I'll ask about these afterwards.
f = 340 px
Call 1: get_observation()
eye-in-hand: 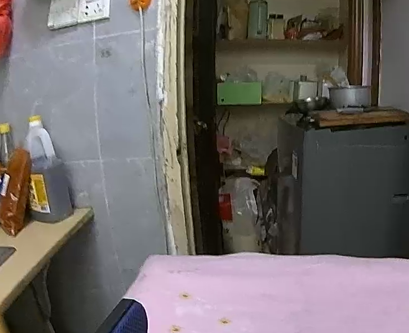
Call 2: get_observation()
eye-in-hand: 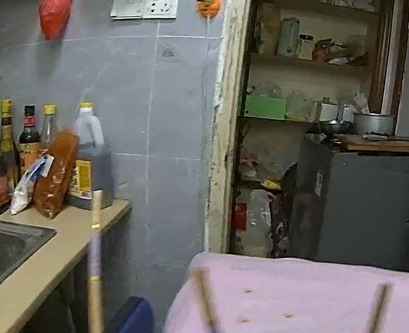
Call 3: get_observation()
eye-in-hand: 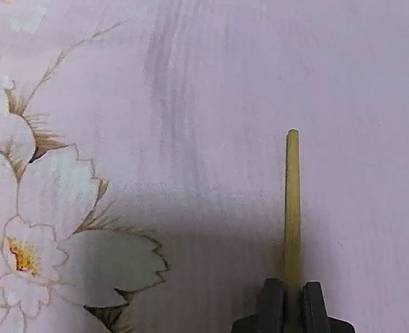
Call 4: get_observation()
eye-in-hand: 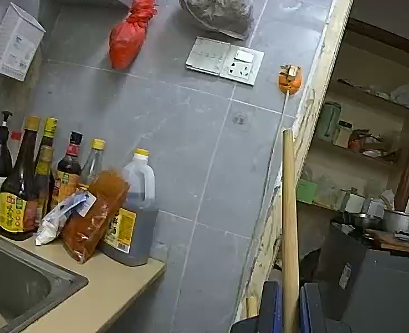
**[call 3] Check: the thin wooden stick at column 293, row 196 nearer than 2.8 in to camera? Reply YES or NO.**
NO

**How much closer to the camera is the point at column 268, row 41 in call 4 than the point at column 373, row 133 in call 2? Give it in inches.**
23.2 in

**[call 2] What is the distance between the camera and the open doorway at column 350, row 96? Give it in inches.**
77.8 in

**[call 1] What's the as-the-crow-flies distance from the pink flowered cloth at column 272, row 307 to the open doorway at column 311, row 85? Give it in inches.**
65.9 in

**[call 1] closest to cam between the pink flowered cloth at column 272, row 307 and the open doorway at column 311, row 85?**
the pink flowered cloth

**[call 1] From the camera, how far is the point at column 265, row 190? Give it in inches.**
70.7 in

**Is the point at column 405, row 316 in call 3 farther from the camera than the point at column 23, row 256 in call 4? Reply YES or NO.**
NO

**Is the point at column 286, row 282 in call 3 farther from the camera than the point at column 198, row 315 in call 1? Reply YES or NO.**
NO

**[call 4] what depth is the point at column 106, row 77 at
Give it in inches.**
33.2 in

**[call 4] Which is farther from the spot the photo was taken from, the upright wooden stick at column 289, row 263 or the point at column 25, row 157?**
the point at column 25, row 157

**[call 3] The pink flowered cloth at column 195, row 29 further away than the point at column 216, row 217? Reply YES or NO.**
YES

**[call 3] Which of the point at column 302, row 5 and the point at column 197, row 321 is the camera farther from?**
the point at column 302, row 5

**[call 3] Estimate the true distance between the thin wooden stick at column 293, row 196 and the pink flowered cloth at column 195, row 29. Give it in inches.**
3.7 in

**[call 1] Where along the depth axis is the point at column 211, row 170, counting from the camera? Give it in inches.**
63.5 in

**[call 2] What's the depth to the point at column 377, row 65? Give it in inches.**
71.1 in

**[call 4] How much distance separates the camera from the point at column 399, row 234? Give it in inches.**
47.7 in

